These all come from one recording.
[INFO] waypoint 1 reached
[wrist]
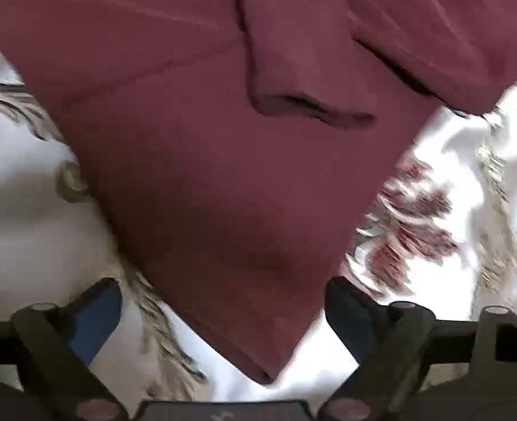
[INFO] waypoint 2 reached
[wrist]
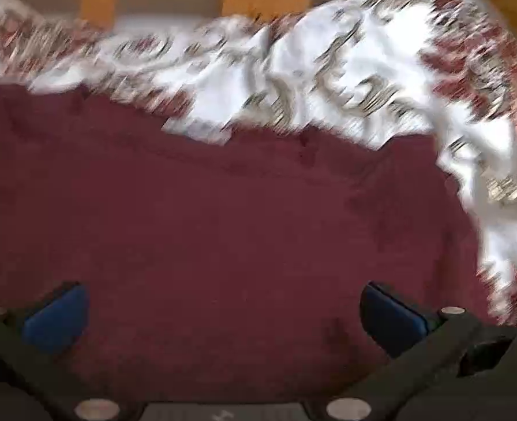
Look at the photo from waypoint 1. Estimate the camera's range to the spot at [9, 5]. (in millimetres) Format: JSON {"answer_mm": 159}
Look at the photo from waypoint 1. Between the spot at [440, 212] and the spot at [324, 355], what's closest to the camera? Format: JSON {"answer": "spot at [324, 355]"}
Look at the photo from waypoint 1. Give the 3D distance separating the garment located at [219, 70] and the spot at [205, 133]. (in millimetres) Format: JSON {"answer_mm": 42}
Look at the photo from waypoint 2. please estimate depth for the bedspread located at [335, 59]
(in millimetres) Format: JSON {"answer_mm": 409}
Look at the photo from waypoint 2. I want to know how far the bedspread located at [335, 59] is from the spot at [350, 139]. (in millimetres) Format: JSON {"answer_mm": 126}
